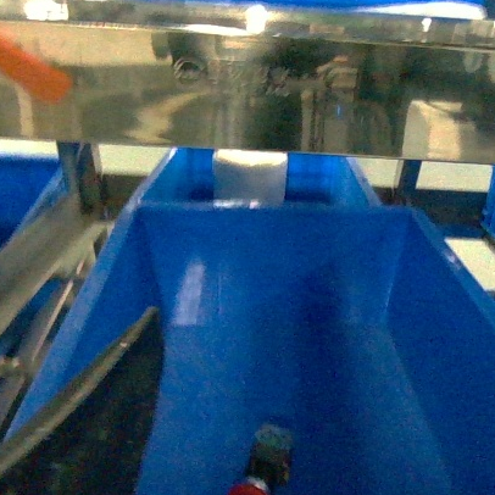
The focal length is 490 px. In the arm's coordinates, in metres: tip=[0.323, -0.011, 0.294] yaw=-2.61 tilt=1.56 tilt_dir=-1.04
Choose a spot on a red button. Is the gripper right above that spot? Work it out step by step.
Red button: at (261, 473)
Going straight down, the gripper lands: below the image
Error right in the image ≈ -0.016 m
Error up in the image ≈ 0.178 m
Image right, in the arm's axes = (cos(yaw), sin(yaw)) = (cos(-2.61), sin(-2.61)) = (-0.862, -0.507)
Image up, in the arm's axes = (-sin(yaw), cos(yaw)) = (0.507, -0.862)
Move = error right × image right + error up × image up = -0.016 × (-0.862, -0.507) + 0.178 × (0.507, -0.862) = (0.104, -0.145) m
New position = tip + move = (0.323, -0.011) + (0.104, -0.145) = (0.427, -0.156) m
Length of the move = √(0.104² + (-0.145)²) = 0.178 m
Lined up (within 0.02 m)? 0.178 ≥ 0.02, so no
